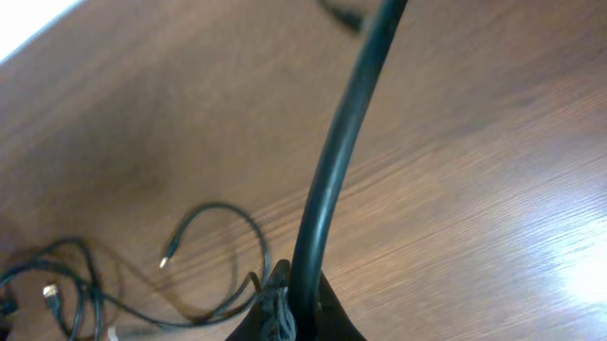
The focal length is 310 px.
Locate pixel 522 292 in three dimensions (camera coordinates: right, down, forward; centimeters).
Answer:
(21.4, 11.9, 29.4)

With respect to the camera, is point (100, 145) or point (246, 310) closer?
point (246, 310)

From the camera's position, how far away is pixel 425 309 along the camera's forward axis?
0.314 m

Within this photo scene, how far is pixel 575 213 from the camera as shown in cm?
28.8

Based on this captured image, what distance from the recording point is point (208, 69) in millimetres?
390

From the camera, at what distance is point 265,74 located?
37.1 centimetres

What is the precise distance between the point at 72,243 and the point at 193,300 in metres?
0.201

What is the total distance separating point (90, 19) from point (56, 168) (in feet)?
0.722

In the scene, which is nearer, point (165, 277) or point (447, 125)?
point (447, 125)

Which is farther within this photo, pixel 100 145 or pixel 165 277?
pixel 100 145

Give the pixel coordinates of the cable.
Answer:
(331, 162)

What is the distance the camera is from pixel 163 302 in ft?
1.267

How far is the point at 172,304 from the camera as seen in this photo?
383 mm

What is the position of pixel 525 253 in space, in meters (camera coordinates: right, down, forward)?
(0.218, 0.082, 0.296)

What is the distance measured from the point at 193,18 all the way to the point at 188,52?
0.046 metres

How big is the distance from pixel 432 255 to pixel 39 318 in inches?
20.90

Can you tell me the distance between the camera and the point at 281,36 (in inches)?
14.53

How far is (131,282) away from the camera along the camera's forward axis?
1.309 feet
